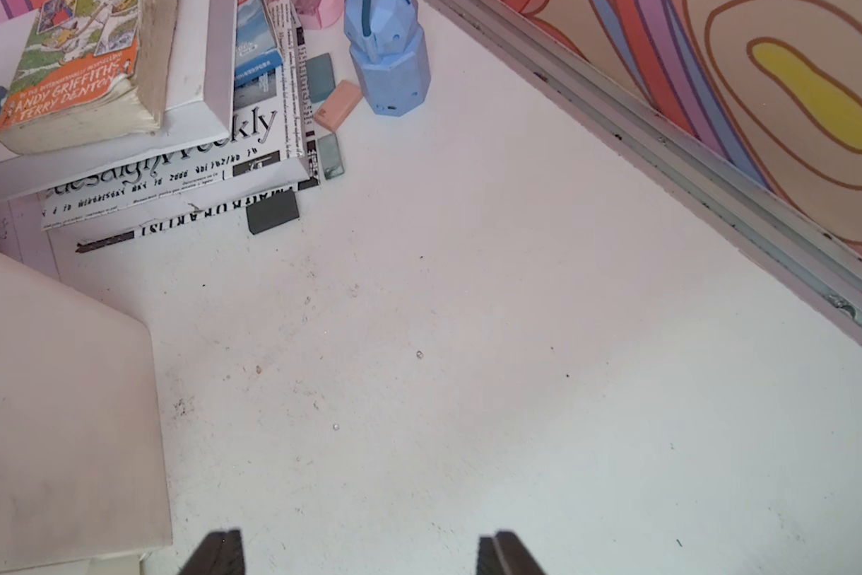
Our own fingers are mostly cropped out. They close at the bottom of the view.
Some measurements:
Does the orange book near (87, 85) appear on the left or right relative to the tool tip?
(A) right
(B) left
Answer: (B) left
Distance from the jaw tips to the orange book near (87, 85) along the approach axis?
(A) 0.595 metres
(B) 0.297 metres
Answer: (B) 0.297 metres
